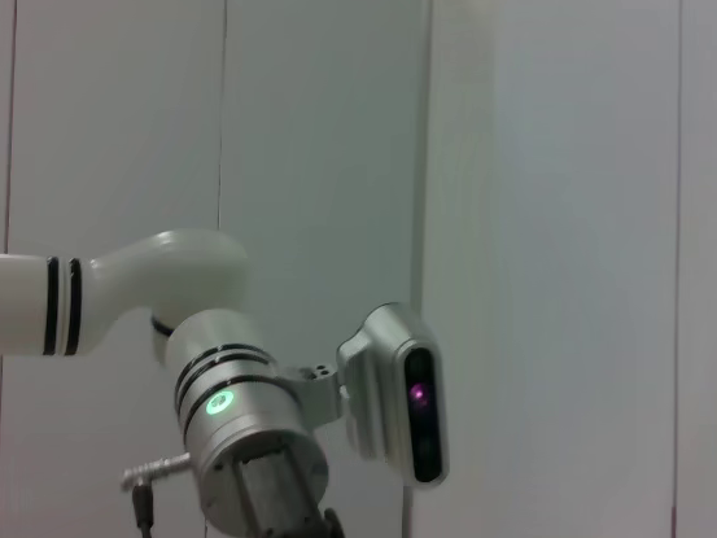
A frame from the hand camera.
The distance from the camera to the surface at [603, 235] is 0.77 m.
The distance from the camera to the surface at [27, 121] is 1.27 m.
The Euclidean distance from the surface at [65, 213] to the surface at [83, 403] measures 0.31 m.
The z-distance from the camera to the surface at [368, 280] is 1.32 m.
